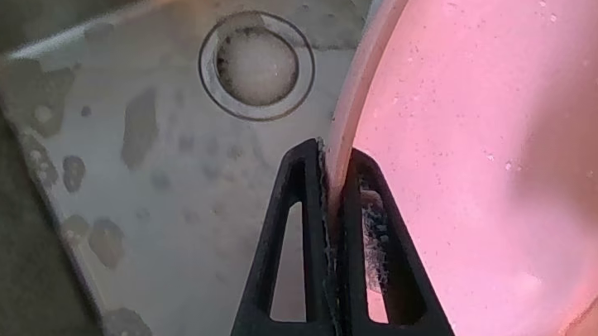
Vertical direction in the photo, the round drain near 257,66 to the sink near 136,128: down.
The side of the image the sink near 136,128 must move toward to reach the round drain near 257,66 is the right.
